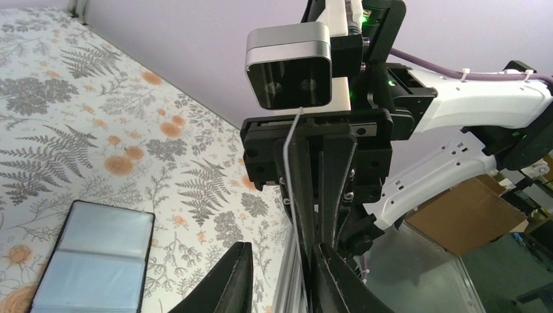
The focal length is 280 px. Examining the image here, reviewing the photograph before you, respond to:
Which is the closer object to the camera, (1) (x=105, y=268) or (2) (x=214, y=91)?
(1) (x=105, y=268)

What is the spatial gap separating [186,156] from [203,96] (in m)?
0.26

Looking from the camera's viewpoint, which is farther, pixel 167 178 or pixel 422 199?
pixel 167 178

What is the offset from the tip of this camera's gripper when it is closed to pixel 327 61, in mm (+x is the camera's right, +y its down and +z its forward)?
(22, -79, 39)

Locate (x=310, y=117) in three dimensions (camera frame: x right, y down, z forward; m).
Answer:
(0.022, -0.026, 0.188)

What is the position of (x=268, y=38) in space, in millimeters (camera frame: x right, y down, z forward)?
(-5, -57, 138)

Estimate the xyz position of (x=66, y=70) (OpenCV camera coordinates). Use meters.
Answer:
(-0.398, -0.161, 0.526)

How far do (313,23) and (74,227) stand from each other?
1.211 ft

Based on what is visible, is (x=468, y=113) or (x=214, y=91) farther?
(x=214, y=91)

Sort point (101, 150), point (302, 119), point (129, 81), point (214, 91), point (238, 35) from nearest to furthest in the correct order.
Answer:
point (302, 119), point (101, 150), point (129, 81), point (238, 35), point (214, 91)

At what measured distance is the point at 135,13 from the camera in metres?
0.69

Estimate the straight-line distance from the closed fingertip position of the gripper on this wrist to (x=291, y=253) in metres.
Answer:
0.45

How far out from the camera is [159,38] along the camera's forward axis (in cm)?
70.9

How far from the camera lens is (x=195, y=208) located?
0.47 meters

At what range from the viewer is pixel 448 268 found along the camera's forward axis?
0.81 meters

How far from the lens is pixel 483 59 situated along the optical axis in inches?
23.51

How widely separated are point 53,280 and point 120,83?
417 mm

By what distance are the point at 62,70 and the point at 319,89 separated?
57.5cm

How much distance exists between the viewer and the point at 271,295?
0.44 m

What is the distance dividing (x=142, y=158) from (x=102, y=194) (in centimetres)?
10.0

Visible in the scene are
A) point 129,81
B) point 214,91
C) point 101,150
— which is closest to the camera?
point 101,150

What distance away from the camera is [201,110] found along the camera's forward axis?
68.2 cm

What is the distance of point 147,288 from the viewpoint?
13.77 inches

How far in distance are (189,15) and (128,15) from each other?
0.533 ft

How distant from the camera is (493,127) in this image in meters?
0.39

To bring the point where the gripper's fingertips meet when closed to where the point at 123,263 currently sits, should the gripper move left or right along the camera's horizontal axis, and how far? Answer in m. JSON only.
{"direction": "left", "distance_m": 0.189}

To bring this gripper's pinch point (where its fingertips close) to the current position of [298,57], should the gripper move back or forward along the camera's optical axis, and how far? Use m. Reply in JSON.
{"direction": "forward", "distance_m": 0.037}
